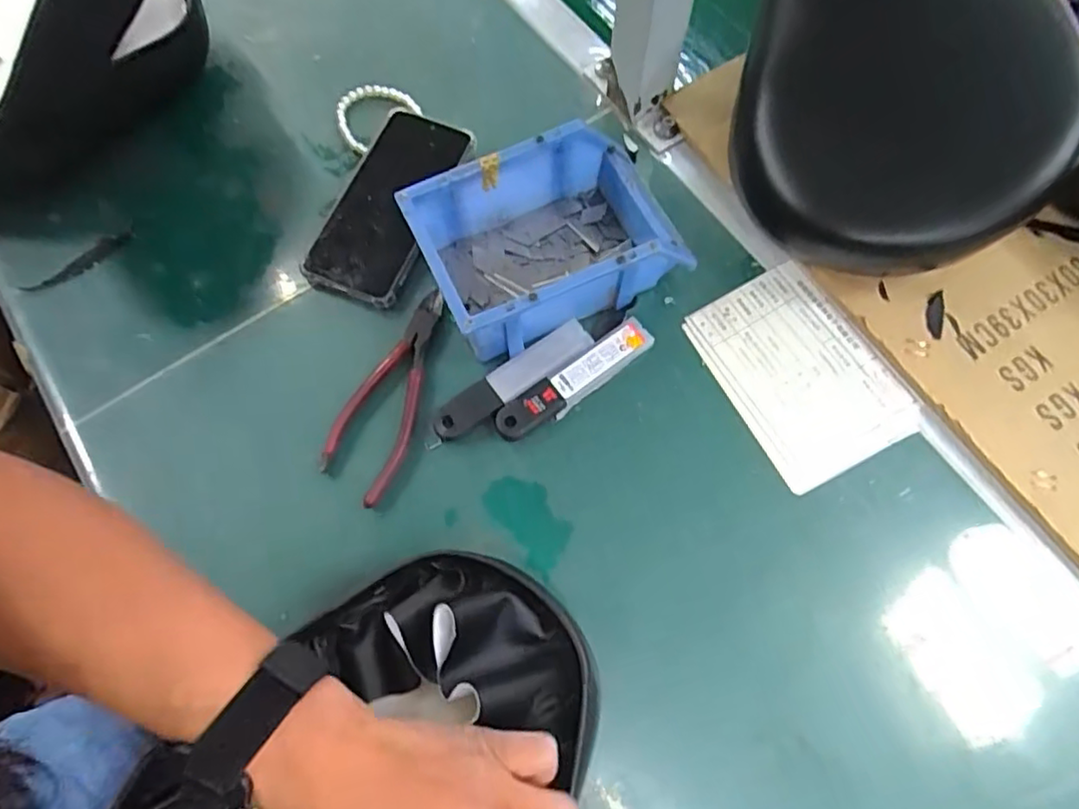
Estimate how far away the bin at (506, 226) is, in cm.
45.5
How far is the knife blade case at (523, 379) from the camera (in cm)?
45.3
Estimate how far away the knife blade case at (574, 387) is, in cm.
45.2
